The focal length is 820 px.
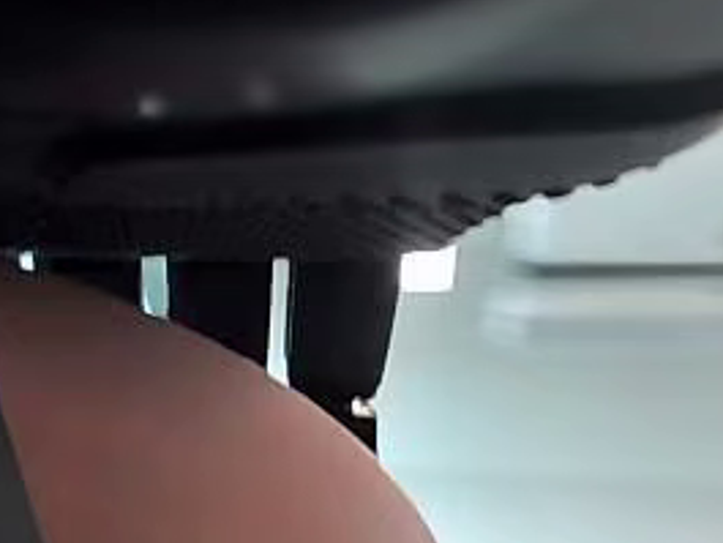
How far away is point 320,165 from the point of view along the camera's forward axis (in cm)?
6.3

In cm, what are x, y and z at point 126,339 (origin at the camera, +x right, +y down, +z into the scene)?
(-2.8, 0.8, 9.6)

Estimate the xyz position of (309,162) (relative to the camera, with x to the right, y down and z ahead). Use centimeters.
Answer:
(-0.4, -0.8, 6.2)

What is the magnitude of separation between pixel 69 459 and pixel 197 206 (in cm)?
3.8

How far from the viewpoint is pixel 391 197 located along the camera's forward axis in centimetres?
7.5

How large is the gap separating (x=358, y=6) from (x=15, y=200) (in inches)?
0.99

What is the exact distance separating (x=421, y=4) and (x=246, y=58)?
0.038 ft

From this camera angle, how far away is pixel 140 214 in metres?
0.064

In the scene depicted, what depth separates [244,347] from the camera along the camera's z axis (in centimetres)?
14.6

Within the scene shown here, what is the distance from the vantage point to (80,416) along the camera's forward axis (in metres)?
0.088

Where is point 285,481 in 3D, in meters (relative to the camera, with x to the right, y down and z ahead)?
(-0.009, 0.026, 0.101)

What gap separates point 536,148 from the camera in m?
0.066

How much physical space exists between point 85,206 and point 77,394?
0.038 meters

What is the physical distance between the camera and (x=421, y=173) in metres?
0.067

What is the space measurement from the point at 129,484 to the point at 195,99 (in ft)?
0.175

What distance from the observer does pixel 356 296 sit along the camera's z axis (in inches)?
5.22

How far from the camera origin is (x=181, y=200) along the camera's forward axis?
0.203 feet
